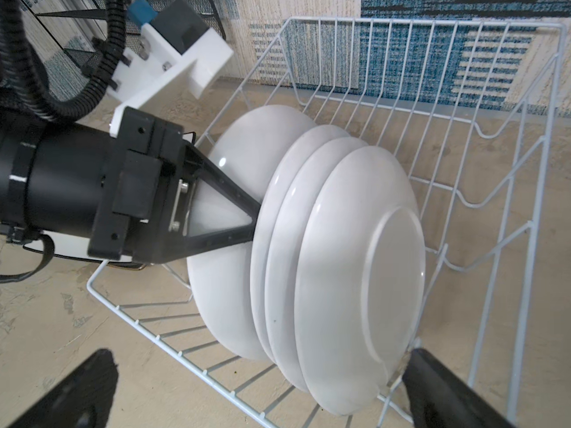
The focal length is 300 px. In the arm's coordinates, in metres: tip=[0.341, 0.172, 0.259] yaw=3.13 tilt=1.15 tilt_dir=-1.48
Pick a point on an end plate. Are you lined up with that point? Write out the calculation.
End plate: at (222, 301)
Spot straight below the gripper: (320, 423)
Gap right in the picture ~ -0.046 m
Gap up in the picture ~ 0.057 m
Picture right, in the arm's axes = (cos(yaw), sin(yaw)) = (cos(3.13), sin(3.13)) = (-1.000, 0.012)
Picture up, in the arm's axes = (-sin(yaw), cos(yaw)) = (-0.012, -1.000)
Move = gap right * picture right + gap up * picture up = -0.046 * (-1.000, 0.012) + 0.057 * (-0.012, -1.000) = (0.045, -0.058) m
Target = tip + move = (0.341, 0.172) + (0.045, -0.058) = (0.386, 0.114) m
Distance to move = sqrt(0.045**2 + (-0.058)**2) = 0.073 m
Lined up (within 0.02 m)? 0.073 >= 0.02, so no
